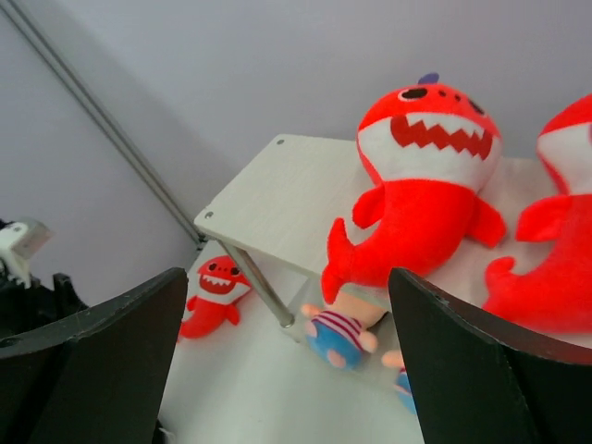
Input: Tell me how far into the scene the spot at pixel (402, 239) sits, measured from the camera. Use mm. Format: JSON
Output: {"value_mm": 278}
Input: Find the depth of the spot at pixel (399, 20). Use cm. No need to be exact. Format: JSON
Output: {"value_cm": 46}
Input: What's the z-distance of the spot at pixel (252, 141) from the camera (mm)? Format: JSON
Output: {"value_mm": 715}
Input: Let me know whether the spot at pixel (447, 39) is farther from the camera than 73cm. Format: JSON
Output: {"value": false}
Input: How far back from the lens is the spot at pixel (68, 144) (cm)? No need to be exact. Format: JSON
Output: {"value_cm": 76}
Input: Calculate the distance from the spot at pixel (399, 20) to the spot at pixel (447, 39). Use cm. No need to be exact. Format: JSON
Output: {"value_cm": 6}
